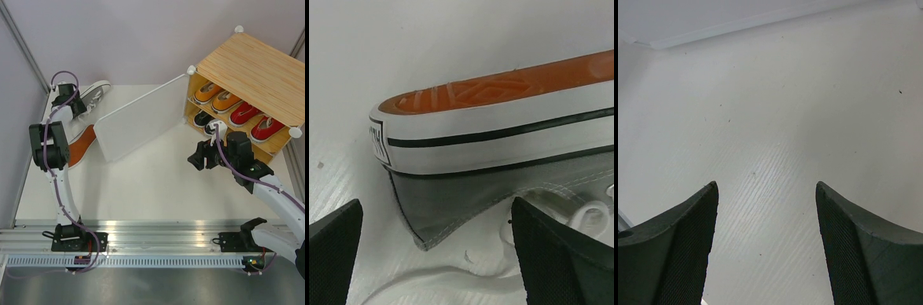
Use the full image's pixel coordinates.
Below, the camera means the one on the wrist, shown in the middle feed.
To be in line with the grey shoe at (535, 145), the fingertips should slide 36 mm right.
